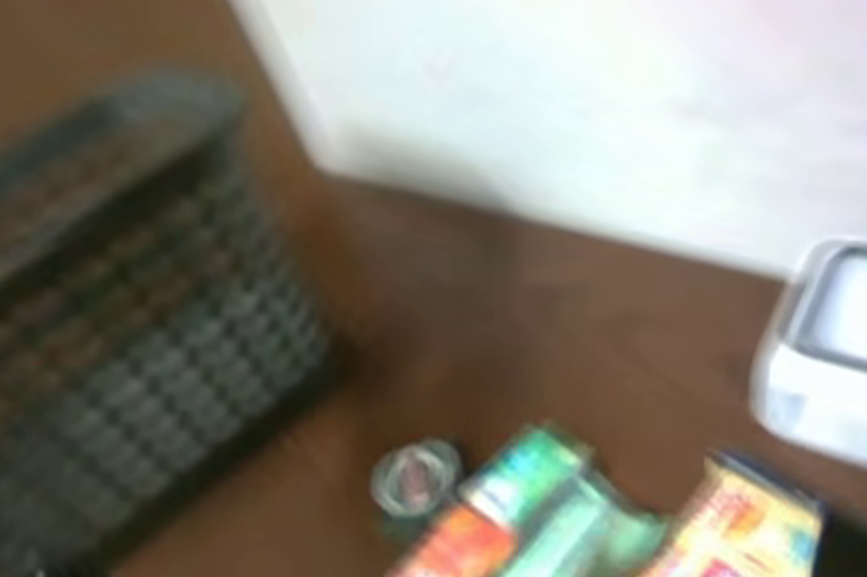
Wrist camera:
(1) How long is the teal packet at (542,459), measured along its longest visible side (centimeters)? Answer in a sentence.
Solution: That's around 8.1 centimeters.
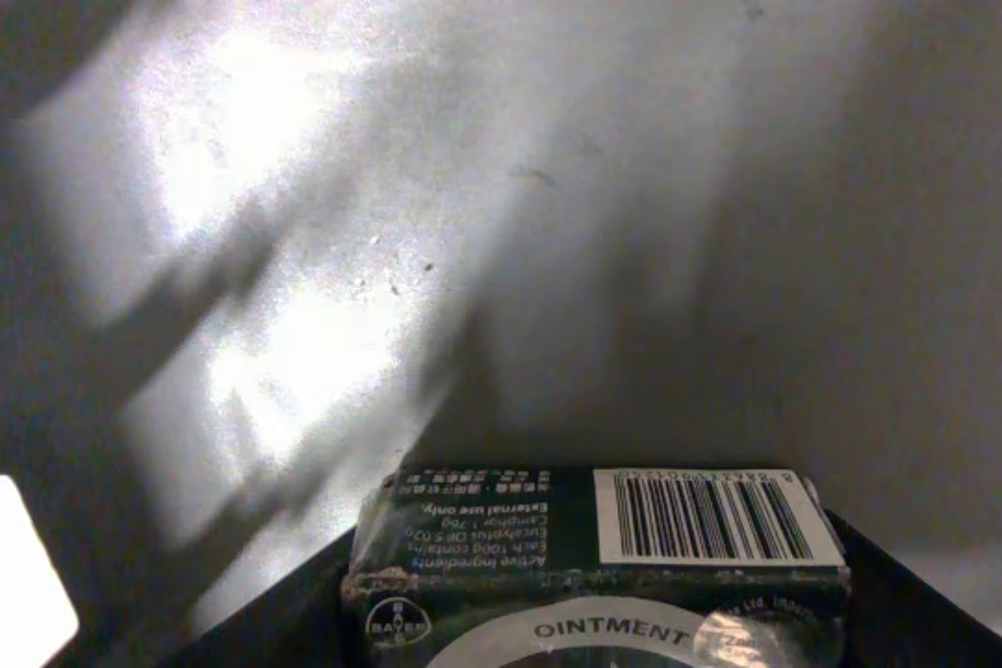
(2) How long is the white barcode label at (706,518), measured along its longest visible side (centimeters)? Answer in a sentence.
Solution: That's around 2.8 centimeters.
